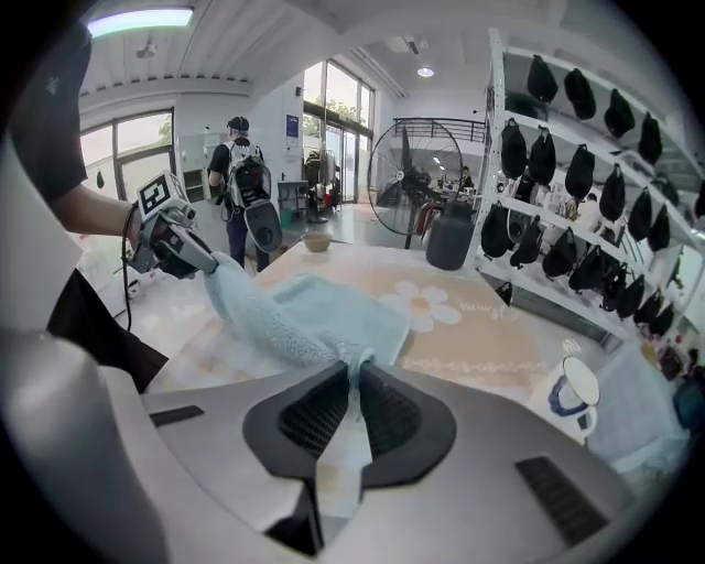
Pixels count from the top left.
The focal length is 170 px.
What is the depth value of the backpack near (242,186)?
It's about 114.7 centimeters away.
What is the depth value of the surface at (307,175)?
It's about 327.0 centimeters away.
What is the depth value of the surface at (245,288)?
It's about 21.8 centimeters away.
